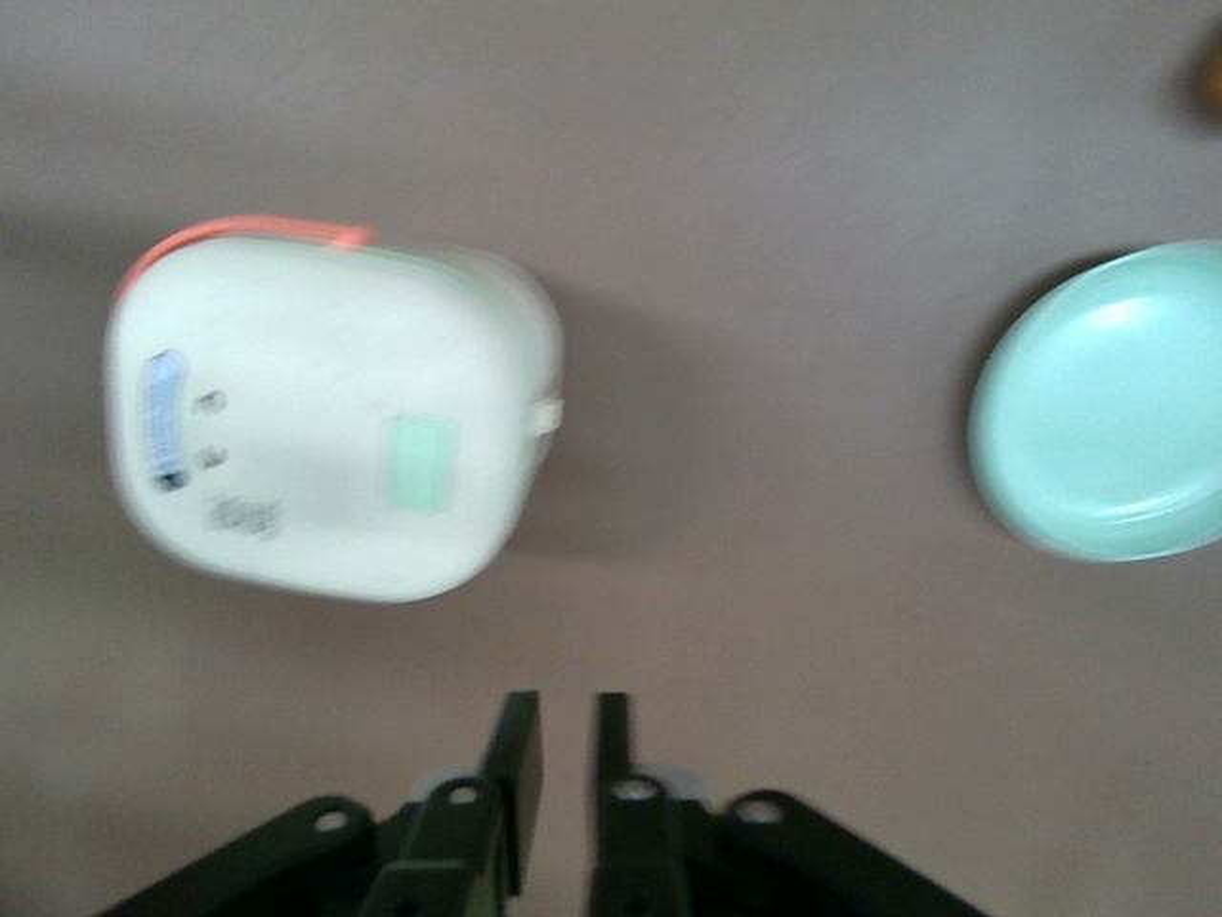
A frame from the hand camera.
Input: Suppose the pale green rectangular button at [422, 440] moved straight down the image without any sideways drift. Would it end up in the left half of the frame?
Output: yes
Input: If a hand at the photo's centre reaches for the green plate at [1096, 405], does it go right or left?
Output: right
Input: Would taping a card over the right half of the image leave the green plate at [1096, 405] mostly uncovered?
Output: no
Input: From the camera's own point of view, is the pale green rectangular button at [422, 440] toward its left or right?
Output: left
